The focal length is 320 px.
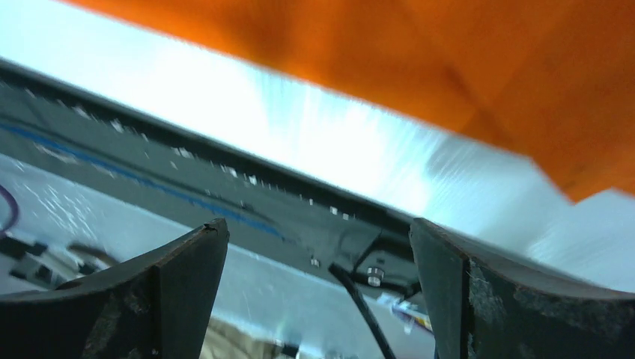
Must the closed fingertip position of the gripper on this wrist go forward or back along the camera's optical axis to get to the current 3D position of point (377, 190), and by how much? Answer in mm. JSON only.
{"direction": "forward", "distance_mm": 44}

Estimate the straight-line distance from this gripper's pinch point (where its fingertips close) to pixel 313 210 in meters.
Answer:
0.077

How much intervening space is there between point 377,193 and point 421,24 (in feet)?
0.347

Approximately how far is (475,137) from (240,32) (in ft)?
0.351

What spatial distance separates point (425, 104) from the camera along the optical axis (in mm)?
132

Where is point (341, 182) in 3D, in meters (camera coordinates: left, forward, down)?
(-0.014, 0.197, 0.000)

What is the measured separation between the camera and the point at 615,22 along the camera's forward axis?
0.092 meters

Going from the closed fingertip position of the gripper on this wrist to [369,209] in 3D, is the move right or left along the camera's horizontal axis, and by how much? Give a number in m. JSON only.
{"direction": "right", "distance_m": 0.034}

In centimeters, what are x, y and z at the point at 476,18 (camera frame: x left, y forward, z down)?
(-5.0, 10.1, -5.1)

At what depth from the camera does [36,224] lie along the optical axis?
0.500 meters

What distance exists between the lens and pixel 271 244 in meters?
0.287

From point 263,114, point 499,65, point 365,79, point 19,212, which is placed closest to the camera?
point 499,65

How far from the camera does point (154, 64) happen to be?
16.6 centimetres

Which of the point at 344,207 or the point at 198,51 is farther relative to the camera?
the point at 344,207

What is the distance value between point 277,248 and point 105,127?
16.1cm

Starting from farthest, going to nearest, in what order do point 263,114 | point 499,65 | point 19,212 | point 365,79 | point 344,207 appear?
point 19,212, point 344,207, point 263,114, point 365,79, point 499,65

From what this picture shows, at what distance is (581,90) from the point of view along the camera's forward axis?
10.8 centimetres

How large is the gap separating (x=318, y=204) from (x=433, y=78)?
12.0cm

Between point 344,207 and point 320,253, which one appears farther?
point 320,253

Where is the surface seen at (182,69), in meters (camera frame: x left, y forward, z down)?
(0.068, 0.163, -0.056)

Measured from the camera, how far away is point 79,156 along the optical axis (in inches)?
10.51

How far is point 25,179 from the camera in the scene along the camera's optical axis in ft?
1.143

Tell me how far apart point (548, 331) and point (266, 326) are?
0.545 m

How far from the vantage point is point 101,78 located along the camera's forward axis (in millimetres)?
186

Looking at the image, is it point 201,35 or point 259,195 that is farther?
point 259,195

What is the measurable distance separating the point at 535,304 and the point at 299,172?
152mm

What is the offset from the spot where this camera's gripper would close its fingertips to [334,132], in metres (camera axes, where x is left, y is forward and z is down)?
(-0.009, 0.018, -0.044)
